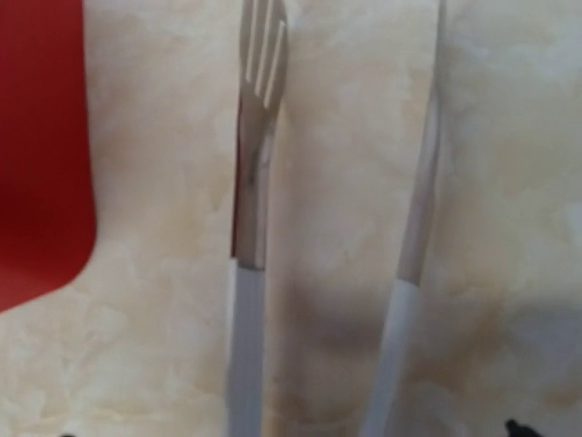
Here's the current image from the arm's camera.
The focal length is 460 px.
### Give the depth of pixel [175, 303] relative to the camera.
0.16 m

### Judge whether pixel [183, 21] lies more than 0.1 m away from the camera. Answer yes or no.
yes

### Estimate depth: pixel [317, 325].
0.14 m

### In the actual world, pixel [317, 325] is how far from pixel [183, 21]?
0.15 m

### How far away from the viewer does pixel [436, 174] sit?
0.15 m

### Determine whether pixel [272, 95] is positioned at a distance of less than 0.4 m from the camera. Answer yes or no.
yes

### Looking at this photo, is pixel [390, 255] or pixel [112, 281] farther from where the picture was taken?
pixel [112, 281]

### Measure how far pixel [175, 303] and pixel [436, 174] are from each other.
0.10 m

